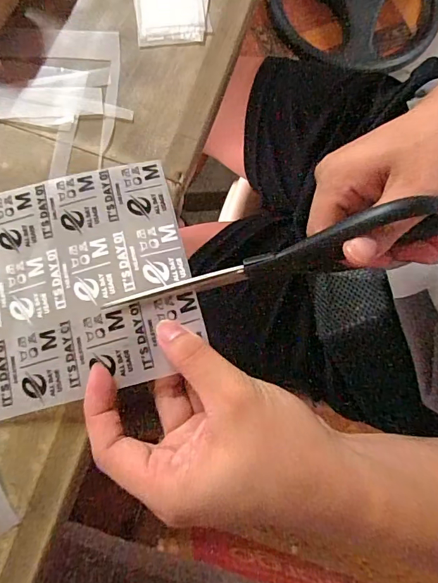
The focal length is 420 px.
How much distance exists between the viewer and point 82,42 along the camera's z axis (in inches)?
10.17

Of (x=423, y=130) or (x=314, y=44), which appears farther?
(x=314, y=44)

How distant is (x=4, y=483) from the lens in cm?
24.1

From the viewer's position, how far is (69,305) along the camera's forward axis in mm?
241

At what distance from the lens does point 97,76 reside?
0.257m

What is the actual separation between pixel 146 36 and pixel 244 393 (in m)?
0.239

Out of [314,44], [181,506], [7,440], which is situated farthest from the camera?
[314,44]

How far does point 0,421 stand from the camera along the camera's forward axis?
0.241 m

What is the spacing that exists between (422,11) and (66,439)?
143.7 centimetres

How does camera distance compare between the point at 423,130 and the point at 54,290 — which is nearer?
the point at 423,130

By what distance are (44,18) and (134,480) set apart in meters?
0.297

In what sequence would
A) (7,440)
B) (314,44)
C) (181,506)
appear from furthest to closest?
(314,44) > (7,440) > (181,506)

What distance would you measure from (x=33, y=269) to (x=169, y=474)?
136 mm

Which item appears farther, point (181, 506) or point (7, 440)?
point (7, 440)

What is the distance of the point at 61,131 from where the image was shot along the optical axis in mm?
250

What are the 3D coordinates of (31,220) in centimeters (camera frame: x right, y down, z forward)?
(-11.9, -4.7, 24.7)

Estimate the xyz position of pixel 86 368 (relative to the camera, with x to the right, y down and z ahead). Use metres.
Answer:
(-0.076, 0.039, 0.236)

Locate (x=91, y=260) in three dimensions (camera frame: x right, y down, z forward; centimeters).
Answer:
(-7.8, -2.1, 24.2)

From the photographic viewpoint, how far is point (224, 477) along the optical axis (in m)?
0.200

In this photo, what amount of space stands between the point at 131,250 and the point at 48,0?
20.0cm

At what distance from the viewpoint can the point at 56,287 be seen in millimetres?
243

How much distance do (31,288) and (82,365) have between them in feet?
0.184

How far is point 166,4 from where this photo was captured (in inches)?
10.44
